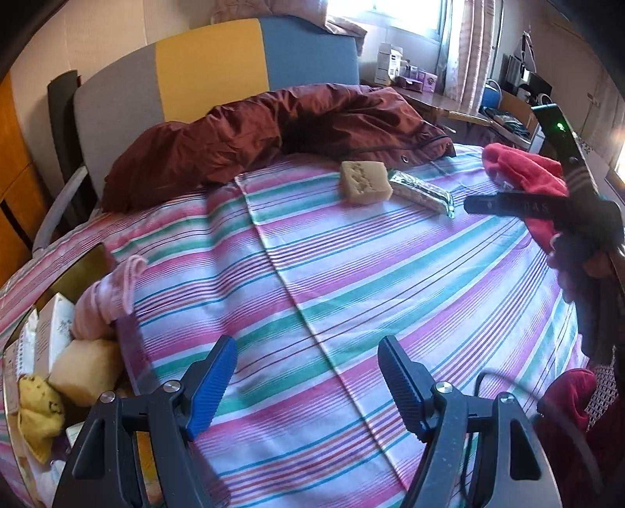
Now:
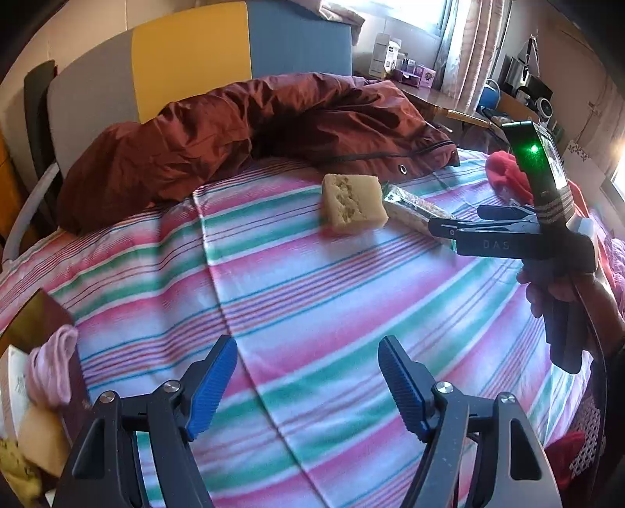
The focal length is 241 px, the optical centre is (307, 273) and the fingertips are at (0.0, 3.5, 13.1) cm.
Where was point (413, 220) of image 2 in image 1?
[414, 195]
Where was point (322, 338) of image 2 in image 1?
[347, 271]
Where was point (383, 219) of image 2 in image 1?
[389, 191]
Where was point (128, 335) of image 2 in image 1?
[183, 278]
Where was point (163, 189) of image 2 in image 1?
[211, 173]
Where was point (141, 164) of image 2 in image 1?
[197, 150]
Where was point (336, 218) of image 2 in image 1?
[352, 190]
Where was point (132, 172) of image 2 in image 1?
[188, 157]
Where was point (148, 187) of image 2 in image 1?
[201, 170]
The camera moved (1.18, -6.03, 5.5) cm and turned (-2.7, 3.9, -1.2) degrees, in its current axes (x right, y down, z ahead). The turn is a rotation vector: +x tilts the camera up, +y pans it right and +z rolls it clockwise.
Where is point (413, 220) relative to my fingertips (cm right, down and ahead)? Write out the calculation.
In image 1: (414, 195)
Lens distortion: too large to triangulate
Depth ≈ 24.9 cm
Right of the camera ≈ 12.0 cm
Down from the camera ≈ -6.0 cm
From the fingertips = (right, down, depth) − fingertips = (12.0, -6.0, 24.9) − (0.0, 3.5, 13.1) = (12.0, -9.5, 11.8) cm
Would closing now pinch that exact spot? no
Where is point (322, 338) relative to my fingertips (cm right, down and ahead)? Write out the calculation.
In image 1: (347, 271)
Lens distortion: small
Corrected for the turn = (347, 271) rotated by (2.7, -3.9, 1.2) degrees = (331, 260)
Parallax in y = 260 − 338 = -78 px
Pixels from centre = 260 − 273 = -13 px
Depth = (focal length × move down − pixels from centre × move ahead) ÷ parallax = (241 × (-6.03) − (-13) × 5.5) ÷ (-78) = (-1453.23 − (-71.5)) ÷ (-78) = -1381.73 ÷ (-78) = 17.7 cm
Right of the camera ≈ 1.2 cm
Down from the camera ≈ 4.9 cm
From the fingertips = (right, down, depth) − fingertips = (1.2, 4.9, 17.7) − (0.0, 3.5, 13.1) = (1.2, 1.4, 4.6) cm
Would closing now pinch that exact spot? no
